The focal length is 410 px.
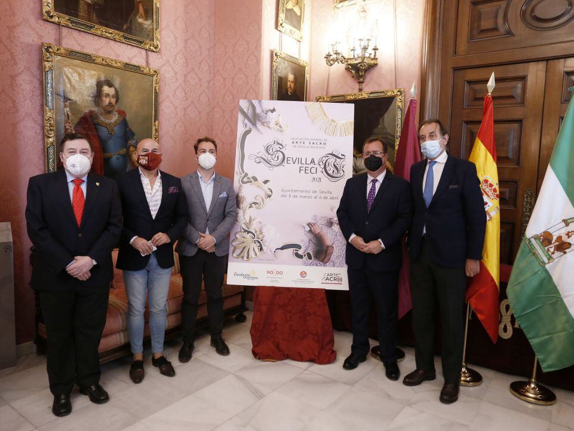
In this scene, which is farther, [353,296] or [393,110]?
[393,110]

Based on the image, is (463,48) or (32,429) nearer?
(32,429)

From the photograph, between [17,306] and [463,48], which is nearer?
[17,306]

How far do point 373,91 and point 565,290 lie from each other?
2.60 m

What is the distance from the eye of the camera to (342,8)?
448 cm

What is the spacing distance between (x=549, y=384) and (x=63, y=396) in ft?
10.8

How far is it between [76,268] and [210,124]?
2629 millimetres

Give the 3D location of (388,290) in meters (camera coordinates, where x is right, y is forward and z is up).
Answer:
(0.76, 3.01, -0.56)

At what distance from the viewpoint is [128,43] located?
3.71 metres

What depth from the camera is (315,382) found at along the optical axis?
2.93 meters

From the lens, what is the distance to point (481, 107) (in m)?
3.78

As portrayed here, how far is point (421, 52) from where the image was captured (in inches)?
159

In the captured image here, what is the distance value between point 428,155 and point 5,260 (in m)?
3.08

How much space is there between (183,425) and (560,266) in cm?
259

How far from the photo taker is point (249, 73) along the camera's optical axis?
14.2 feet

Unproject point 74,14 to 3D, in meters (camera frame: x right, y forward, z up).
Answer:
(-1.71, 3.30, 1.62)

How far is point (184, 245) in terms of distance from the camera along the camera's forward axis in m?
3.13

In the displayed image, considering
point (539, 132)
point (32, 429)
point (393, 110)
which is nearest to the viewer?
point (32, 429)

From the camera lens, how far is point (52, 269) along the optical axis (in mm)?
2353

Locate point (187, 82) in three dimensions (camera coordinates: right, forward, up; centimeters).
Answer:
(-105, 432, 140)

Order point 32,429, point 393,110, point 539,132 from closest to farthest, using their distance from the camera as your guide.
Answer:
1. point 32,429
2. point 539,132
3. point 393,110

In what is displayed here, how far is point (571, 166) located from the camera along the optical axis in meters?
2.69

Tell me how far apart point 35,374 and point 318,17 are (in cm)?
443
